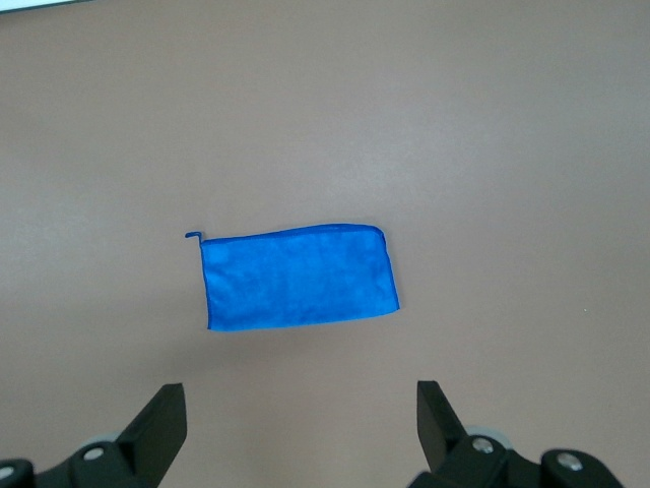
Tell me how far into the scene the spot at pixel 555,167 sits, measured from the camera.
600 millimetres
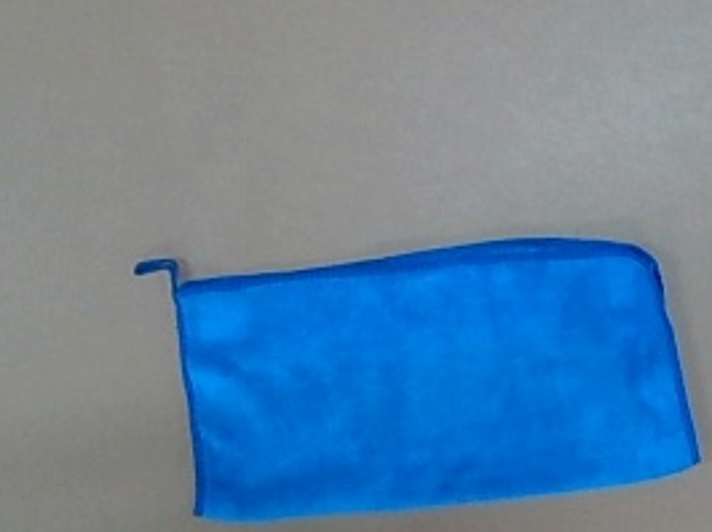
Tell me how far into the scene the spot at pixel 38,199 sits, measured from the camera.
647 millimetres
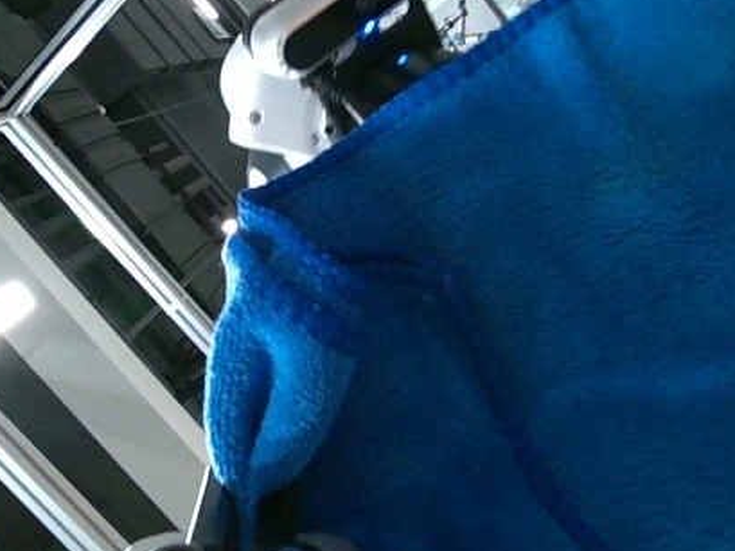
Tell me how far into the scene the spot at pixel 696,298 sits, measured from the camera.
165 millimetres
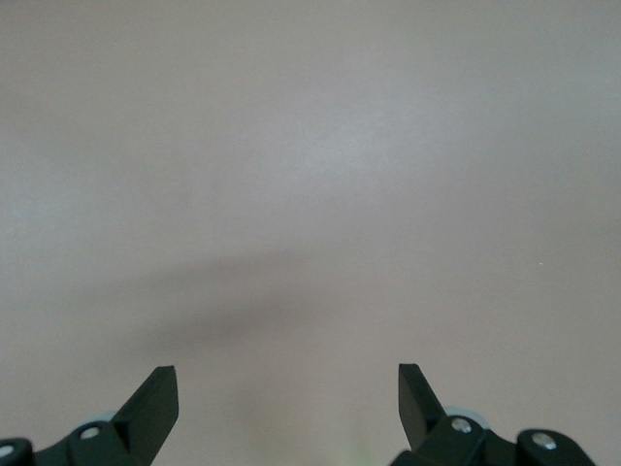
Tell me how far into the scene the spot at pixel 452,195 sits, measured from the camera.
634 millimetres
